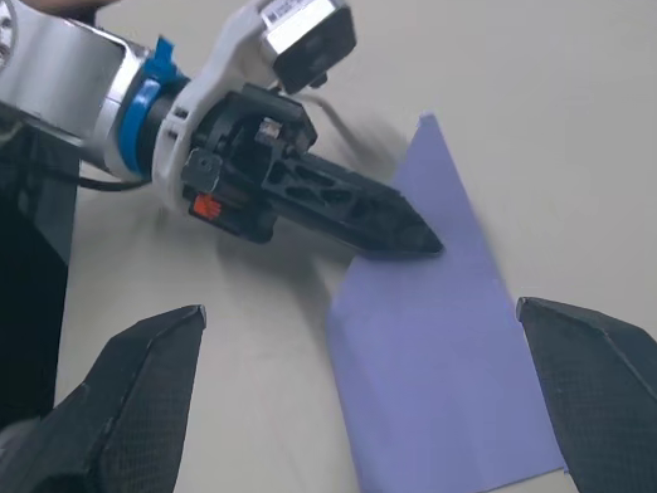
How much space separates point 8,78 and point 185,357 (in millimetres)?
190

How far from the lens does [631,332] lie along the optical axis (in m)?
0.074

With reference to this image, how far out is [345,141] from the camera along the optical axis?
0.281 m

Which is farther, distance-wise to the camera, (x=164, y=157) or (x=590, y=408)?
(x=164, y=157)

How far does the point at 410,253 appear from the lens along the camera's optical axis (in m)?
0.218

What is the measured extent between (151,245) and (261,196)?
9.6cm

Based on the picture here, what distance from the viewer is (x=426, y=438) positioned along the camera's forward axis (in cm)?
17.2

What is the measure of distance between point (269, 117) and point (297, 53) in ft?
0.097

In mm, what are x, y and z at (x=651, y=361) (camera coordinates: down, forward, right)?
(16, 68, 45)

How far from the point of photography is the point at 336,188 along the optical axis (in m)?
0.195

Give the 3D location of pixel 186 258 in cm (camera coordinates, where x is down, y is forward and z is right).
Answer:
(0.6, 25.5, -7.3)

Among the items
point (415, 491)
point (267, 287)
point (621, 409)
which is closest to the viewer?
point (621, 409)

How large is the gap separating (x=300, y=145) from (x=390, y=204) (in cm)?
4.7

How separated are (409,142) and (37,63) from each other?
0.180 m

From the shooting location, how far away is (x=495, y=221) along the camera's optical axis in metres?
0.219

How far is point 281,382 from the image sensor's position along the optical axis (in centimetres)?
19.9

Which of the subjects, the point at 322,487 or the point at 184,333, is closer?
the point at 184,333

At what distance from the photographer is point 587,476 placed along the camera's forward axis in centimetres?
7.7

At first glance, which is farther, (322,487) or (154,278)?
(154,278)

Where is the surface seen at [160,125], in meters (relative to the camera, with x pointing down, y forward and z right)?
(-0.052, 0.214, -0.073)

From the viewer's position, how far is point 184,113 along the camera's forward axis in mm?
200

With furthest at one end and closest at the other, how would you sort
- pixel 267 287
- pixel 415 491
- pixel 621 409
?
pixel 267 287 > pixel 415 491 > pixel 621 409

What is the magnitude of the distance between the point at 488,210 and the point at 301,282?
0.091 m
